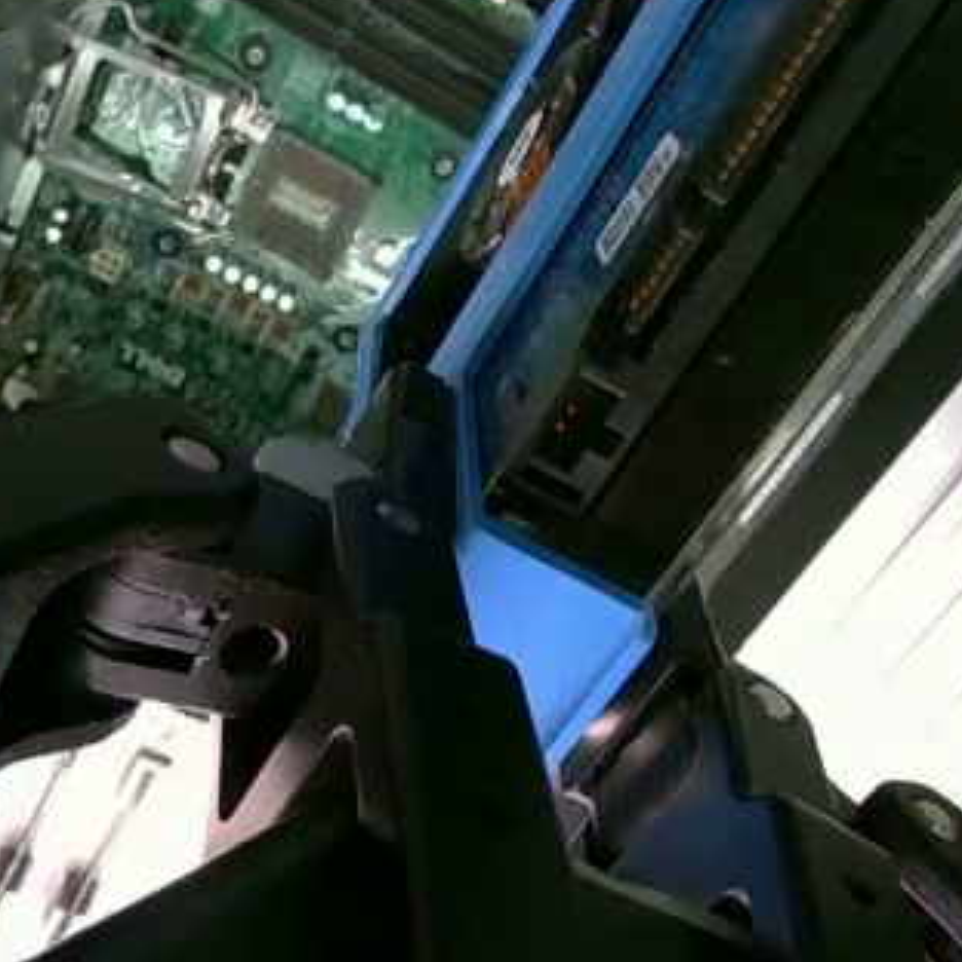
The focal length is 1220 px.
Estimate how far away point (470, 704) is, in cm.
9.3
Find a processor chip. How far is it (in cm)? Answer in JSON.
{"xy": [303, 208], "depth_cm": 44.0}
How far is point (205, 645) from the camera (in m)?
0.109
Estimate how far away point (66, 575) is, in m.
0.094
